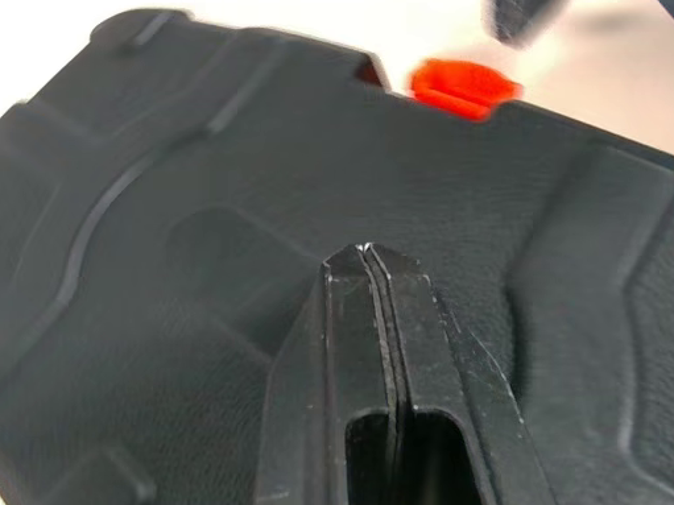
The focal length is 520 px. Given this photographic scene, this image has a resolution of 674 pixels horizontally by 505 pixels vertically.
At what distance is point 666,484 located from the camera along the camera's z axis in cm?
7.8

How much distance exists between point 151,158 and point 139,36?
0.055 metres

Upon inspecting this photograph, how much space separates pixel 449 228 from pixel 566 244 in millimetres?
23

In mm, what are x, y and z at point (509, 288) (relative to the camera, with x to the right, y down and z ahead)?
(33, 7, 100)

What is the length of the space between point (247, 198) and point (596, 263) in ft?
0.249

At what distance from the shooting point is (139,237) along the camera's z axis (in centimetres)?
12.4

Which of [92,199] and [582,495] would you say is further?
[92,199]

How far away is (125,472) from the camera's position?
9.4cm

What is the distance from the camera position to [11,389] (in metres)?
0.110

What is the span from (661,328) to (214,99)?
0.118 metres

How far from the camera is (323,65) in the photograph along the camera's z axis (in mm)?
142

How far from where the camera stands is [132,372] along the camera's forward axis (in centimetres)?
10.6

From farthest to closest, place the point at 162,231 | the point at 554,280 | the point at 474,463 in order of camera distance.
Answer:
the point at 162,231 > the point at 554,280 > the point at 474,463

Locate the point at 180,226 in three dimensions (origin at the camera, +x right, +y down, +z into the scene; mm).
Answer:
(-38, -6, 123)

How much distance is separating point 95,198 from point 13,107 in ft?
0.193

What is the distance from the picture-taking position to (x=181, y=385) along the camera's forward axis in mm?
101

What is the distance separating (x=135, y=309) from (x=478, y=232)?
75mm

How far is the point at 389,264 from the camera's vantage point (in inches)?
3.53

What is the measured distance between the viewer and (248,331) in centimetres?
10.2

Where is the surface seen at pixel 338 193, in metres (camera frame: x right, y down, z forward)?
(0.000, -0.014, 0.119)

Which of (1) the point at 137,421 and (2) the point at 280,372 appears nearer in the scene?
(2) the point at 280,372

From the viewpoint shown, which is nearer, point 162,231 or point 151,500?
point 151,500

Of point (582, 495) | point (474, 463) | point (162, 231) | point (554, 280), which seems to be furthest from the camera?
point (162, 231)
